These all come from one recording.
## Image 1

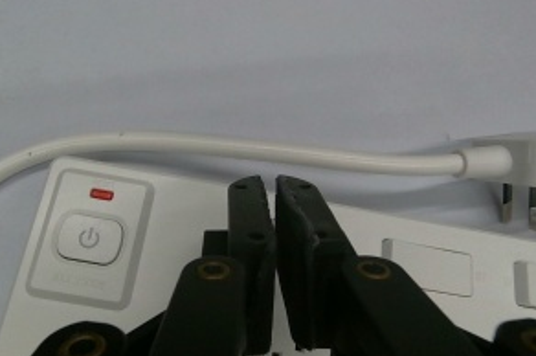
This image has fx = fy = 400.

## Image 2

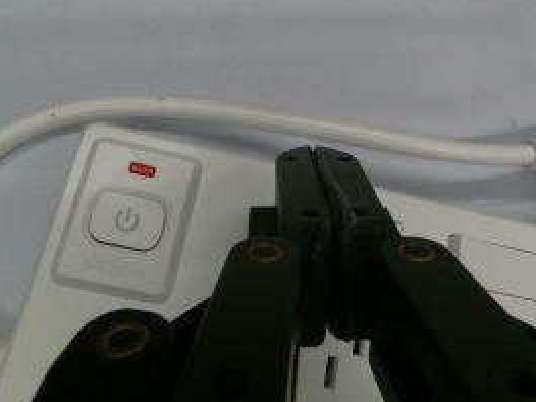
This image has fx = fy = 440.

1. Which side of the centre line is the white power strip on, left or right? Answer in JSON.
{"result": "left"}
